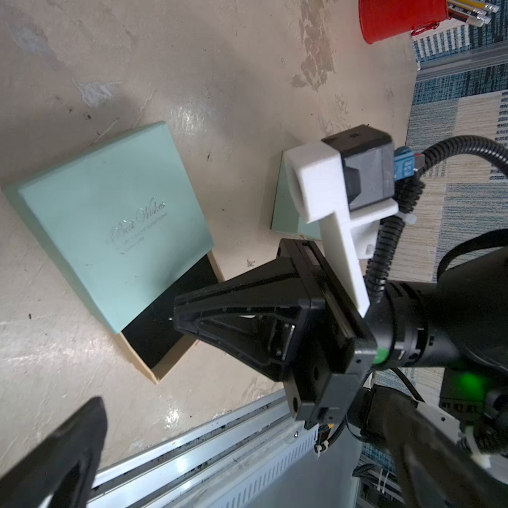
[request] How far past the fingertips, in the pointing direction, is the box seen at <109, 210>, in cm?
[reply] 7.8
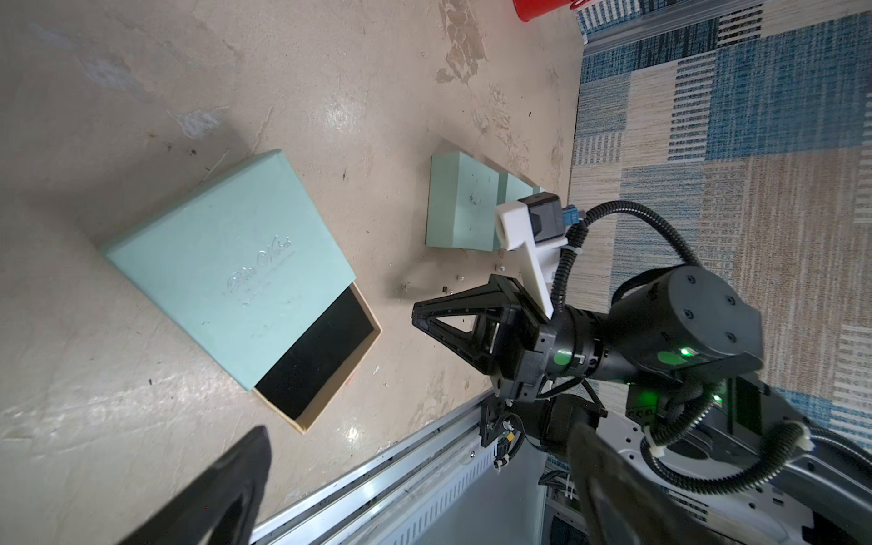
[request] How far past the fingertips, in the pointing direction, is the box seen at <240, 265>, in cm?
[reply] 7.2
